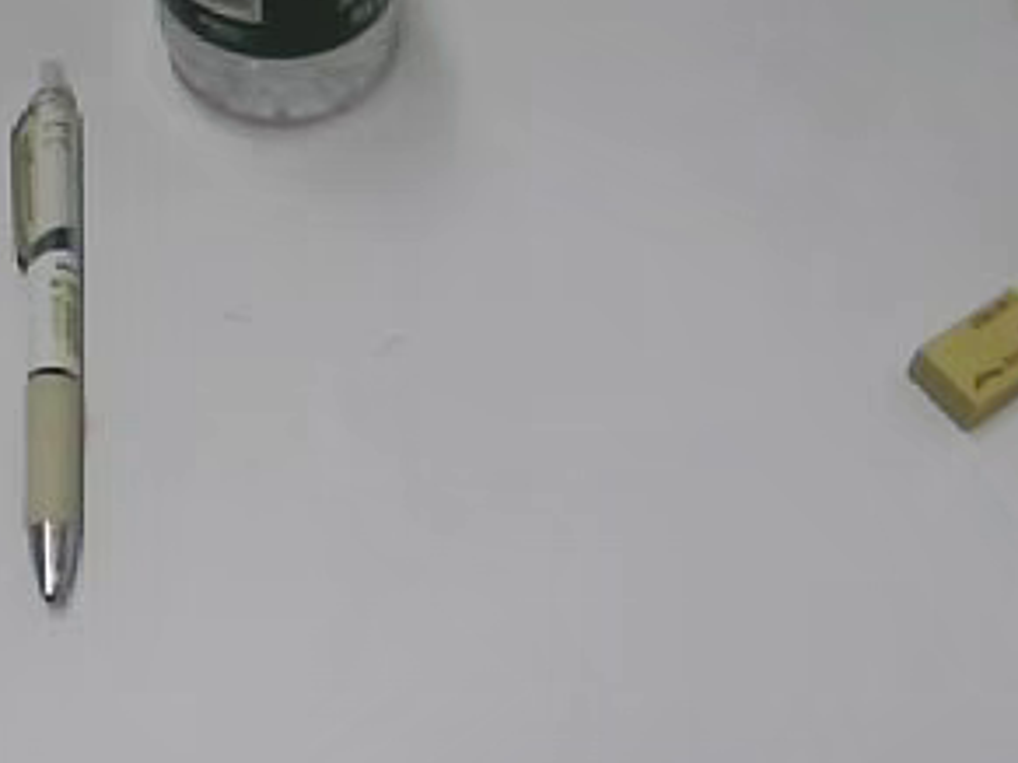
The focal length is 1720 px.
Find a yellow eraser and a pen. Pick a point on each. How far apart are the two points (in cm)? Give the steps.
Yellow eraser: at (977, 365), depth ≈ 40.8 cm
Pen: at (47, 145), depth ≈ 41.5 cm
Difference across the image ≈ 22.8 cm
Depth difference = 41.5 - 40.8 = 0.7 cm
Total distance = √(difference across the image² + depth difference²) = √(22.8² + 0.7²) = 22.8 cm
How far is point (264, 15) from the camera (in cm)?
40.0
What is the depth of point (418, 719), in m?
0.363
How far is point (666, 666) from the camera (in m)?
0.375
